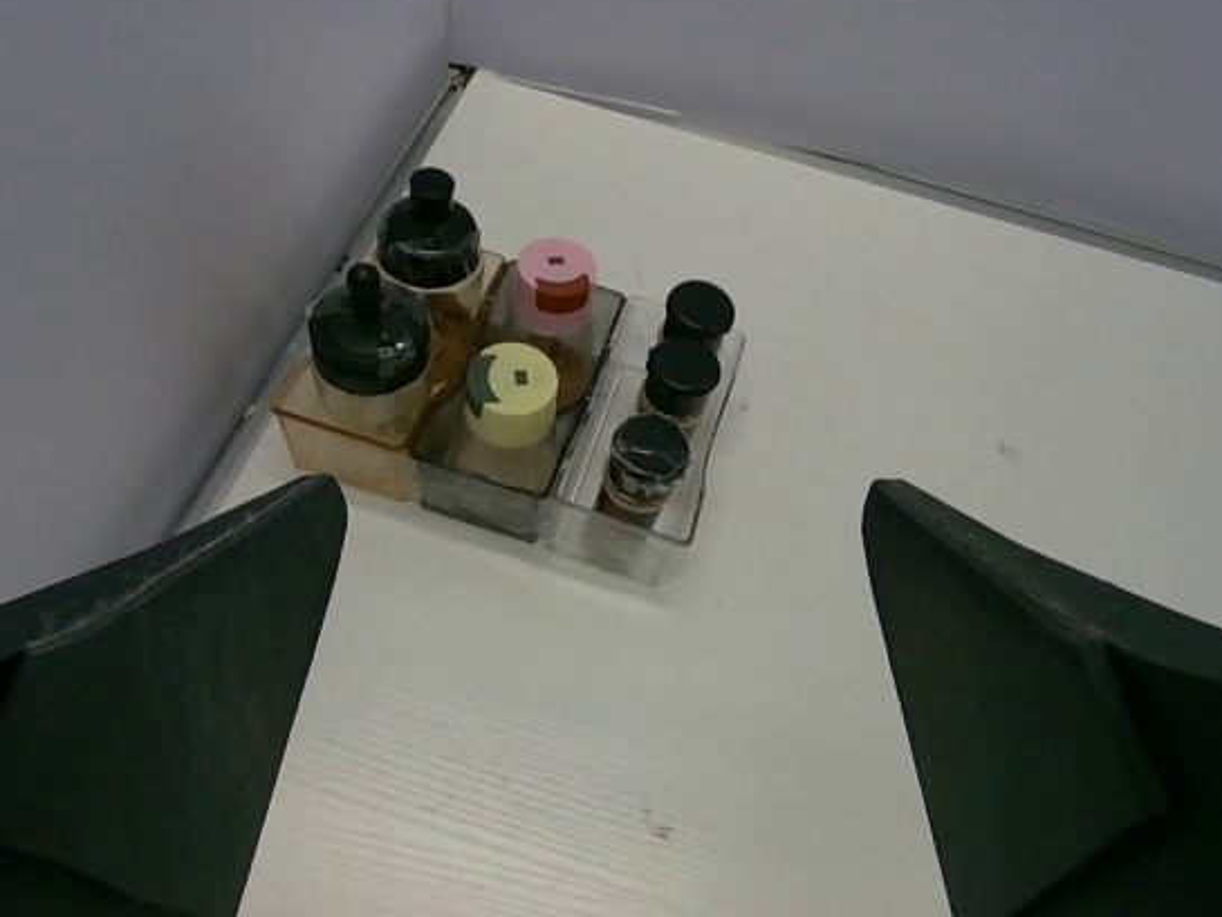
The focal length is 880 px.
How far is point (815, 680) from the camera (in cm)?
49.4
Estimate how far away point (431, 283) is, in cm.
50.4
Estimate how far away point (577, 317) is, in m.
0.507
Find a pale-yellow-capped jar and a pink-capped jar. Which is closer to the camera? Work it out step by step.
Pale-yellow-capped jar: at (514, 395), depth ≈ 44.5 cm
Pink-capped jar: at (559, 270), depth ≈ 50.0 cm
Comparison: 44.5 < 50.0
Closer to the camera: pale-yellow-capped jar
